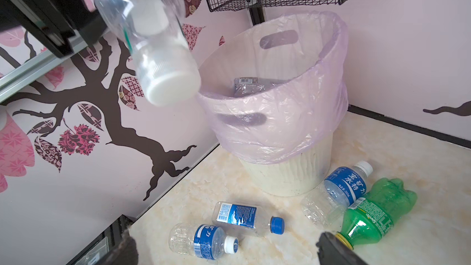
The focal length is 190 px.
To get farther from the green Sprite bottle at [373, 213], which way should the gripper slide sideways in the camera's view, left or right?
left
For someone standing opposite the camera and facing it, is the green Sprite bottle at [373, 213] to their right or left of the blue label at [202, 240]?
left
If the camera rolled a half turn around its lens axis, which side of the image would the blue-labelled white-capped bottle at [343, 187] be on, left or right?
left
Someone behind the camera is looking at the blue-labelled white-capped bottle at [343, 187]. Which way should they turn their head to see the blue label at [202, 240], left or right?
left
